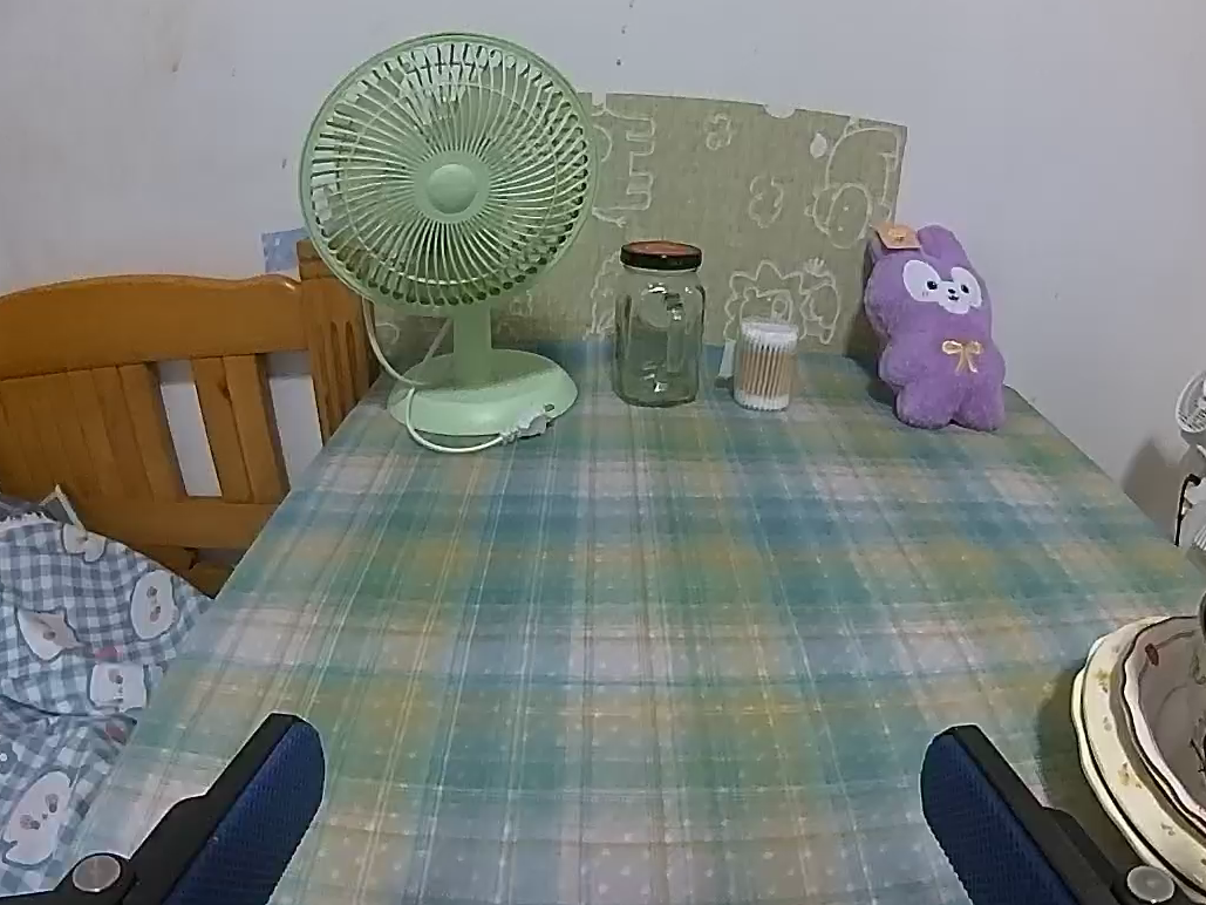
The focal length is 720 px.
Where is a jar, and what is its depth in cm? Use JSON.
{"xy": [659, 290], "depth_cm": 59.2}
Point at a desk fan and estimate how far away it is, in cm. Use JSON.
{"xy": [444, 168], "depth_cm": 43.3}
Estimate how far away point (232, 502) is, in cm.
82.3
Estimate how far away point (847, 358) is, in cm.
76.4
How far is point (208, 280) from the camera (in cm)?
68.1
